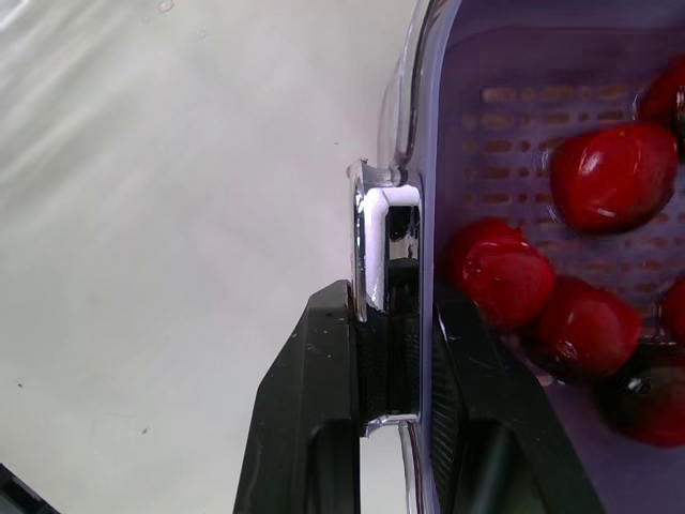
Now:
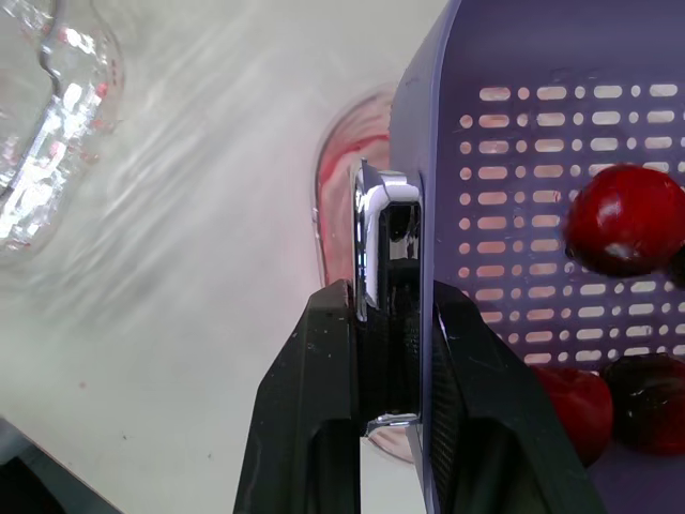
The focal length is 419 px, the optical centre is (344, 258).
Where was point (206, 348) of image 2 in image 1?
[138, 281]
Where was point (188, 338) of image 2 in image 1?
[112, 262]
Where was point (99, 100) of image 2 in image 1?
out of view
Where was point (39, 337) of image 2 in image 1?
out of view
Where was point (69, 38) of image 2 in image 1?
out of view
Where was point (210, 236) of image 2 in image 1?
[157, 99]
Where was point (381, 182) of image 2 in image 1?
moved
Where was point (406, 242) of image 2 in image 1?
moved
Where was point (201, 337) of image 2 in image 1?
[132, 263]
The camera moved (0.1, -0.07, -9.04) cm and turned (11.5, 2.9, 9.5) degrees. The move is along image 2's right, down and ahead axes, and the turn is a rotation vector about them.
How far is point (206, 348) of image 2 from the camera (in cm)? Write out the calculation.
In image 1: (138, 281)
Lens distortion: small
Corrected for the turn = (138, 281) rotated by (-11.5, -2.9, -9.5) degrees = (116, 407)
Shift in x = 116 - 206 = -90 px
Pixels from centre = 116 - 344 = -228 px
Depth = (focal length * move right - pixels from centre * move ahead) / shift = (419 * 0.1 - (-228) * (-9.04)) / (-90) = (41.9 - 2061.12) / (-90) = -2019.22 / (-90) = 22.4 cm
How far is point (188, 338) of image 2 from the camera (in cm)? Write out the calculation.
In image 1: (112, 262)
Lens distortion: small
Corrected for the turn = (112, 262) rotated by (-11.5, -2.9, -9.5) degrees = (87, 392)
Shift in x = 87 - 188 = -101 px
Pixels from centre = 87 - 344 = -257 px
Depth = (focal length * move right - pixels from centre * move ahead) / shift = (419 * 0.1 - (-257) * (-9.04)) / (-101) = (41.9 - 2323.28) / (-101) = -2281.38 / (-101) = 22.6 cm
